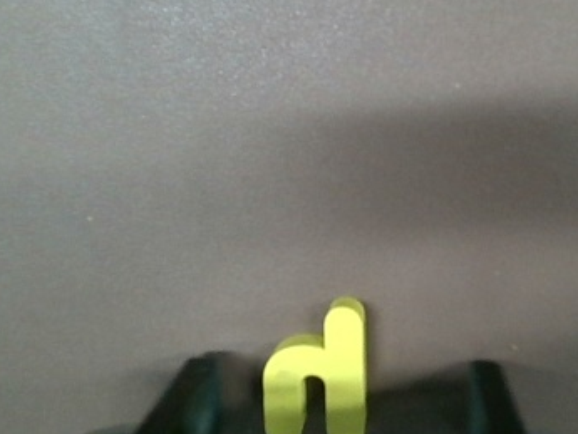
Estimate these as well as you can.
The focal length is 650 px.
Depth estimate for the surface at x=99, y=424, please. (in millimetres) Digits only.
175

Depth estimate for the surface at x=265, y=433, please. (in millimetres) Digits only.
166

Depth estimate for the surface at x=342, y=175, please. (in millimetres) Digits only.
148

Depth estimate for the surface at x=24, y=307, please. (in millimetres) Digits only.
172

